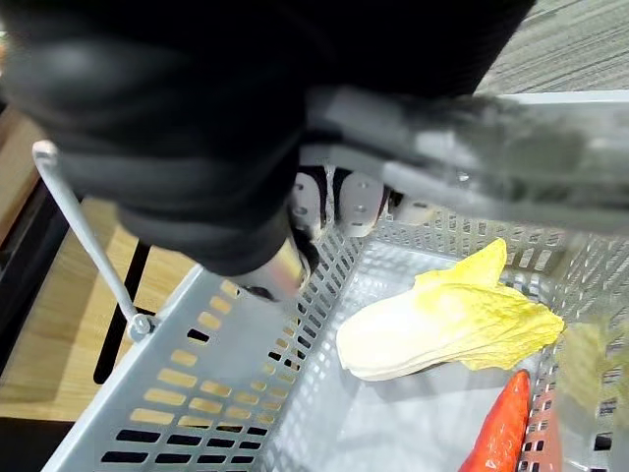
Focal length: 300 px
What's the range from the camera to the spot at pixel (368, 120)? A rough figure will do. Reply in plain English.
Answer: 6 cm, roughly.
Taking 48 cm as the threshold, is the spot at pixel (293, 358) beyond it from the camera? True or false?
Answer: false
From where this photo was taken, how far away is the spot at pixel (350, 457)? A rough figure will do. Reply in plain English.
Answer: Estimated at 26 cm.
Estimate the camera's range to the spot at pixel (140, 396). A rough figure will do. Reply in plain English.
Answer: 18 cm.
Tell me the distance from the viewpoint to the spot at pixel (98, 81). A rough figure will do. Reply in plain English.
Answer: I'd say 4 cm.
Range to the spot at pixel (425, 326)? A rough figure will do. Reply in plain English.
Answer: Estimated at 25 cm.
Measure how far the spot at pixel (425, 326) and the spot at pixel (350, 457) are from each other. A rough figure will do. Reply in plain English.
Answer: They're about 13 cm apart.
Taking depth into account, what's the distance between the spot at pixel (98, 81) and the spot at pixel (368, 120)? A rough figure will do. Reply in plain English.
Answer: Close to 5 cm.
